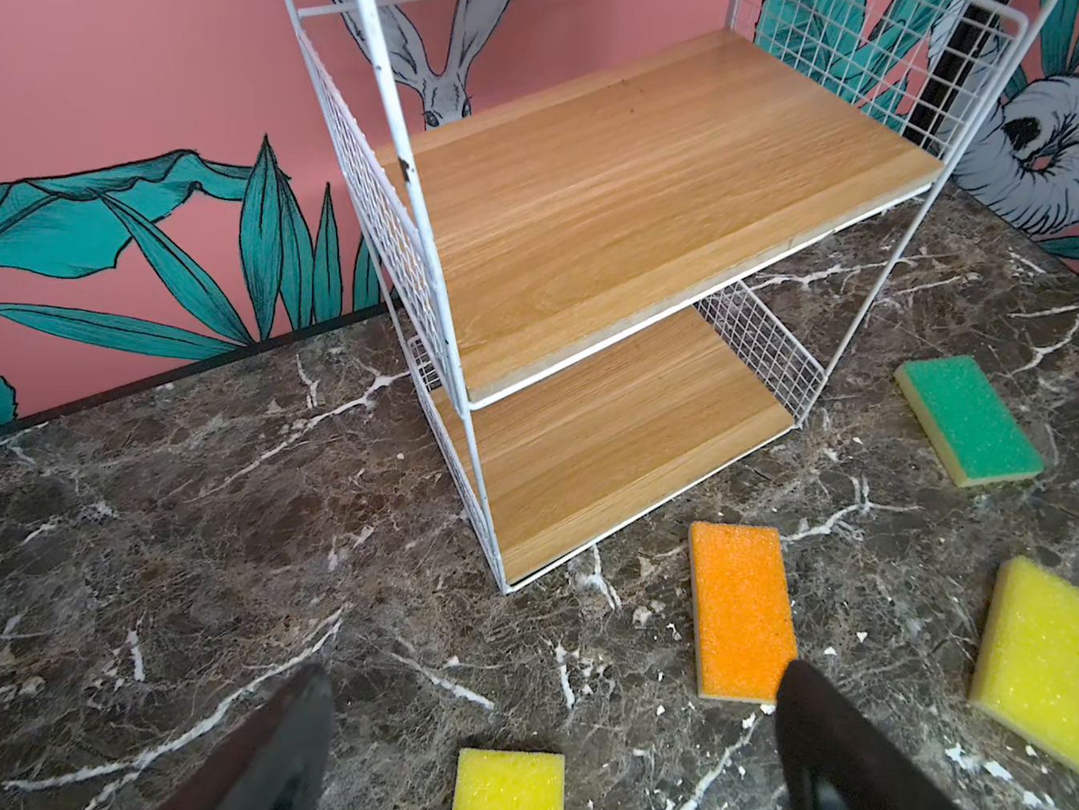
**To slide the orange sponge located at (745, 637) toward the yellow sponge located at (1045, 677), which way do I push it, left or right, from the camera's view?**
Right

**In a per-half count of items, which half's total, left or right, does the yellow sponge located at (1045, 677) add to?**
Right

